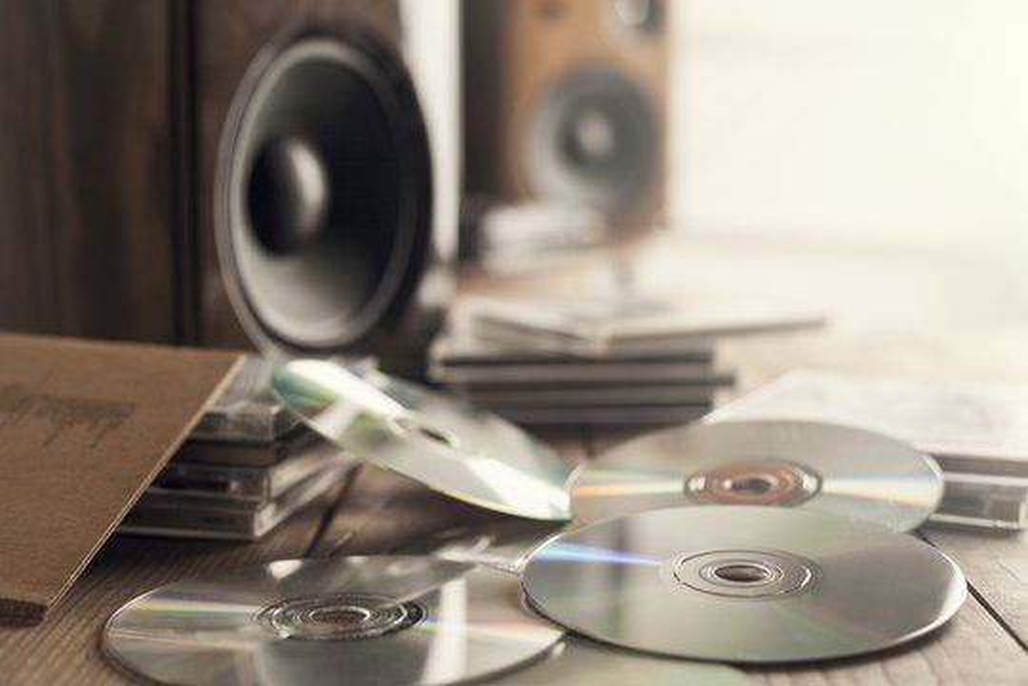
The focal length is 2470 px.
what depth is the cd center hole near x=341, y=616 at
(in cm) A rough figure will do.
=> 68
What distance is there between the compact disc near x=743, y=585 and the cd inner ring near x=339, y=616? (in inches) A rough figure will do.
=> 4
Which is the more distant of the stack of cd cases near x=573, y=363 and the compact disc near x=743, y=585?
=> stack of cd cases
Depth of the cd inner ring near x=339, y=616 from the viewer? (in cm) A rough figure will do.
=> 68
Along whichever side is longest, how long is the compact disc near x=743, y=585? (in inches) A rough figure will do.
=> 5
